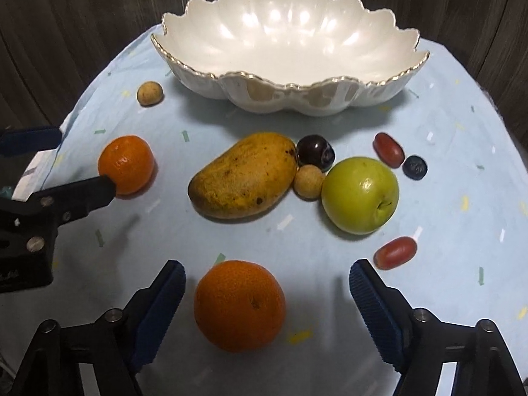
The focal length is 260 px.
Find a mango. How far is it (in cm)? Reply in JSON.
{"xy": [248, 178], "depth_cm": 14.9}
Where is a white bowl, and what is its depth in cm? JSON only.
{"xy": [273, 49], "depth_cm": 28.4}
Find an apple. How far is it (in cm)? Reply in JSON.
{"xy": [361, 189], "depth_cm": 13.3}
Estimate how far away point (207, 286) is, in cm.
11.1
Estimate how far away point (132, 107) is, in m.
0.234
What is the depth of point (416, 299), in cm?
13.2
